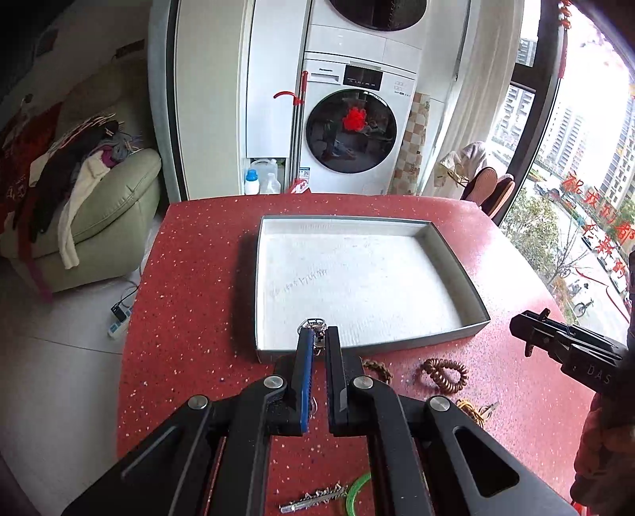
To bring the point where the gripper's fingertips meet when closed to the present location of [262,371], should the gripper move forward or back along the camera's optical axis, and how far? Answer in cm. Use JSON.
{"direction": "forward", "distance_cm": 10.2}

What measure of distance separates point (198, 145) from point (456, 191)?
1.193 metres

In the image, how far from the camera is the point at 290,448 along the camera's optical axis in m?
0.182

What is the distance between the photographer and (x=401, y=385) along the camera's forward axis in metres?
0.235

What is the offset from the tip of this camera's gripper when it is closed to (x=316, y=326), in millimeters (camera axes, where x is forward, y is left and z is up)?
(7, 2, 3)

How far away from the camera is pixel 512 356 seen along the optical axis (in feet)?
0.865

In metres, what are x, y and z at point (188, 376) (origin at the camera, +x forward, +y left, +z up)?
(0.215, 0.139, -0.111)

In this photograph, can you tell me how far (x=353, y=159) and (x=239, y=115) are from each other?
0.692 m

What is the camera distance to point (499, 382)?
0.237 meters

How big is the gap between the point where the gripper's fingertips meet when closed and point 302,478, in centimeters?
15.6

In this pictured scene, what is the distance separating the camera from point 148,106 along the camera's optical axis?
0.777 m

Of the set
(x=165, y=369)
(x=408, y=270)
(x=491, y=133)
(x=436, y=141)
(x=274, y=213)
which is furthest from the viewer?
(x=436, y=141)

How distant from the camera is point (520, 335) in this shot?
0.147 meters

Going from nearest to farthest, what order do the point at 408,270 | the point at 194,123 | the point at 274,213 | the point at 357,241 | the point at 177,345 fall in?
the point at 177,345 < the point at 408,270 < the point at 357,241 < the point at 274,213 < the point at 194,123

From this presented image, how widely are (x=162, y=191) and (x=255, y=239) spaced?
1008 mm

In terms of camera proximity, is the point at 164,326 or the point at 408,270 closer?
the point at 164,326

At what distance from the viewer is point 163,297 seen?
10.85 inches

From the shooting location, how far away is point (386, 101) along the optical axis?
1.013 m

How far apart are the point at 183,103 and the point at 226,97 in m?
0.176

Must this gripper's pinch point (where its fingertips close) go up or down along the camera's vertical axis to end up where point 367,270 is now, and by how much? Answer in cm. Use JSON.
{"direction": "up", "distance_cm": 3.6}

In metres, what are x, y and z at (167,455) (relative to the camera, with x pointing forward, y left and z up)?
(0.041, 0.041, -0.049)

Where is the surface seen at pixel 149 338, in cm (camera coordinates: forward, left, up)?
(23.4, 20.4, -8.0)

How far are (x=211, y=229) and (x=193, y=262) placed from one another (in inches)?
3.03

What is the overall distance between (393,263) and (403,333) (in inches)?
4.70

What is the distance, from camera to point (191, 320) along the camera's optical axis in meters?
0.261

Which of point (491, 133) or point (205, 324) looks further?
point (491, 133)

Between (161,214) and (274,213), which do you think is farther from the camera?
(161,214)
